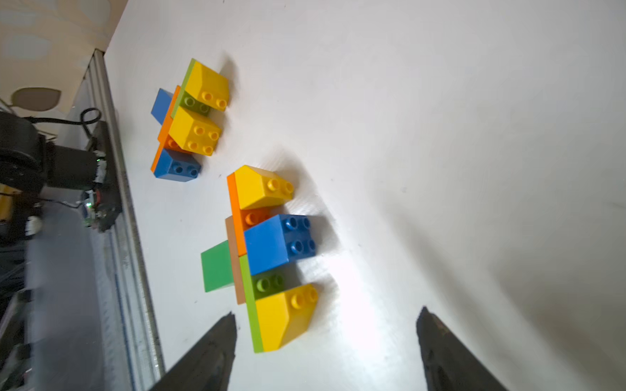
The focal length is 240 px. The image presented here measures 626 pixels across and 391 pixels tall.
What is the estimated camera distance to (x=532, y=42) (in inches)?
4.79

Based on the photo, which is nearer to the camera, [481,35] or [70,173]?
[481,35]

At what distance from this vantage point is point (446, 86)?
0.14m

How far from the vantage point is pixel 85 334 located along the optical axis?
40.6 cm

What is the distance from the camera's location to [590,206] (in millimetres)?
105

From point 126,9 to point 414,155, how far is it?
0.56m

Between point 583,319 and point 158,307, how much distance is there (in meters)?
0.37

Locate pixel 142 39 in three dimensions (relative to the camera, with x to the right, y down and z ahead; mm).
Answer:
(-264, -227, 381)

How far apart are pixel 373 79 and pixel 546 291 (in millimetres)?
151

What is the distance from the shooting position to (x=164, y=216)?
0.30 m

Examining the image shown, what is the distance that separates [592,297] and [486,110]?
0.10m

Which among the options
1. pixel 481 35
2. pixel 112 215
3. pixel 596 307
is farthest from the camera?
pixel 112 215

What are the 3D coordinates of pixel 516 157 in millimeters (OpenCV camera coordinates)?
(108, -19, 122)

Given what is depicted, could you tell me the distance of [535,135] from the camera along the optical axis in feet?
0.39

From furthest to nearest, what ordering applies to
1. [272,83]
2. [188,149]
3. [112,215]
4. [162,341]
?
[112,215] > [162,341] > [188,149] > [272,83]

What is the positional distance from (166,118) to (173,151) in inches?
1.36

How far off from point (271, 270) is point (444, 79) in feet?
0.57

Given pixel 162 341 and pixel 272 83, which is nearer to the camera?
pixel 272 83

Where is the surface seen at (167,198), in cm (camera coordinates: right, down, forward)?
(-17.8, 0.3, 30.0)

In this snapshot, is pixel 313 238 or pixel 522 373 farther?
pixel 313 238

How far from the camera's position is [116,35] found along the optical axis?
0.46 metres

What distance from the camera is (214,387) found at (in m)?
0.09

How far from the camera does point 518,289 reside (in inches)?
4.60
